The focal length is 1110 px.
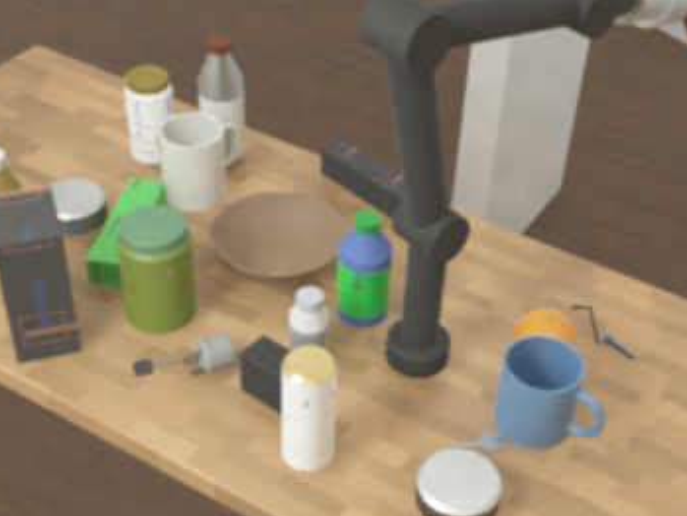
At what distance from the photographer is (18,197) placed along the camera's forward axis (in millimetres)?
1191

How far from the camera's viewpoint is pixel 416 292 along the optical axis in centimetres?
117.2

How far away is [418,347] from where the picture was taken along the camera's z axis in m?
1.219

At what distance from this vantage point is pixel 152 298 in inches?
48.54

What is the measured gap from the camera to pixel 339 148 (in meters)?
1.512

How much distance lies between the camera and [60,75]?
171.1cm

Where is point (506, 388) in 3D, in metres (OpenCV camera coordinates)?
(0.169, 0.135, 1.133)

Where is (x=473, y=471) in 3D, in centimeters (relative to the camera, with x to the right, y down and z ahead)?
(12.9, 21.2, 108.6)

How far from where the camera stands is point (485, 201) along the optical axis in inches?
103.42

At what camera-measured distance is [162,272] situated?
1.212 metres

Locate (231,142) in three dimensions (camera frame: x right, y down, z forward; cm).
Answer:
(-15.0, -15.5, 150.7)

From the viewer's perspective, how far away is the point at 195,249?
139.8 cm
